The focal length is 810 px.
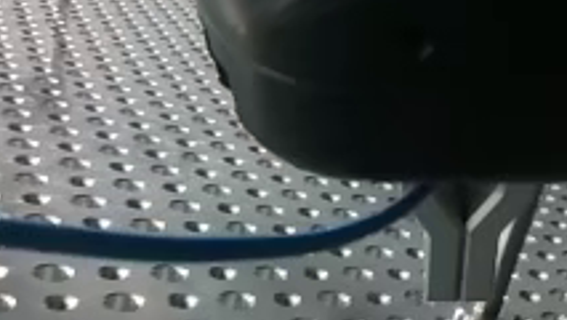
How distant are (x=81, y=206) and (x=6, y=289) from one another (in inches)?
2.07

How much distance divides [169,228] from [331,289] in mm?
52

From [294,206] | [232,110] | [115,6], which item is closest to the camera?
[294,206]

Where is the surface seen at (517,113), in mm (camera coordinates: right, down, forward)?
(25, -5, 87)

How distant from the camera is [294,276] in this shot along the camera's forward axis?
0.232 metres

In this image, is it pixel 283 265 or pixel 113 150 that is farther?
pixel 113 150

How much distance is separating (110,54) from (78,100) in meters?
0.079

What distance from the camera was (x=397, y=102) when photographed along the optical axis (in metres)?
0.088

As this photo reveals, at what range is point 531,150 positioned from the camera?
90 mm

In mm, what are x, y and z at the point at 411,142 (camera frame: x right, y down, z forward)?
(14, -2, 91)

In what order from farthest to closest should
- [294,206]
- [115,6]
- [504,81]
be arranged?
[115,6] > [294,206] > [504,81]

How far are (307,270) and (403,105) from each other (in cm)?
15.6

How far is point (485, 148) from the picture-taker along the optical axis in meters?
0.090

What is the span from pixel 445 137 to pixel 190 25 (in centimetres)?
43.3

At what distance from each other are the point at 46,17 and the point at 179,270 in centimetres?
26.3

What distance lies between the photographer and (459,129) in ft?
0.292

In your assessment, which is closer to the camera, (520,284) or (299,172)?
(520,284)

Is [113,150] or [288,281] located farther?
[113,150]

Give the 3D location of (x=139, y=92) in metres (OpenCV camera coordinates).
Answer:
(-0.060, -0.028, 0.363)

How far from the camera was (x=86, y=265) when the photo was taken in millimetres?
216

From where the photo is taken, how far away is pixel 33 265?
21.1cm

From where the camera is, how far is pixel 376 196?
0.308 m

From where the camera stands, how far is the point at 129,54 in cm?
41.8
